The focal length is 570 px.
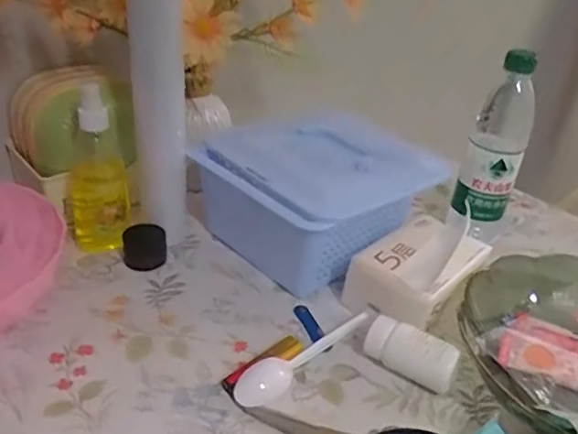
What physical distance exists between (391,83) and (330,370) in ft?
2.512

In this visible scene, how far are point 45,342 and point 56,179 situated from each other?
7.37 inches

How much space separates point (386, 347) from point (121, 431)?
22.7cm

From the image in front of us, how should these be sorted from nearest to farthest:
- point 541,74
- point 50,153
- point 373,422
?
point 373,422, point 50,153, point 541,74

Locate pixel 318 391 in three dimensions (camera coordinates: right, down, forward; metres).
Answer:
(0.025, 0.147, 0.483)

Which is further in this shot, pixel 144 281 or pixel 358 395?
pixel 144 281

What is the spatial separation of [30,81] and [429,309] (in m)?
0.491

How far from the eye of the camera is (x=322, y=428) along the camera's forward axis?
1.450ft

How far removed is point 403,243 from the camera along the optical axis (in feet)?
1.822

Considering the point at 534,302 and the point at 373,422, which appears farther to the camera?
the point at 534,302

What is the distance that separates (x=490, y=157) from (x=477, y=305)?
16.6cm

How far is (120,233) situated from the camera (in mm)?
627

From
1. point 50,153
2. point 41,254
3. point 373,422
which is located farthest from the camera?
point 50,153

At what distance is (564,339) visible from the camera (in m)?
0.530

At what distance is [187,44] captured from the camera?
513 millimetres

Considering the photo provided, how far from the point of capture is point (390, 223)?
61.3cm

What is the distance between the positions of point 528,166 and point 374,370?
5.540 feet

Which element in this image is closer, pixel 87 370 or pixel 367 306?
pixel 87 370

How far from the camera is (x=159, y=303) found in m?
0.558

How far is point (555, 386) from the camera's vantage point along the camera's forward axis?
493mm

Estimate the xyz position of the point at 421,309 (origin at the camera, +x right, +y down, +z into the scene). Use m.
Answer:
(0.117, 0.081, 0.506)

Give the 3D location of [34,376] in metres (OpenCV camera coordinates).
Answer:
(-0.209, 0.131, 0.469)

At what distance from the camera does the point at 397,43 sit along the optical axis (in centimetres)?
103.7
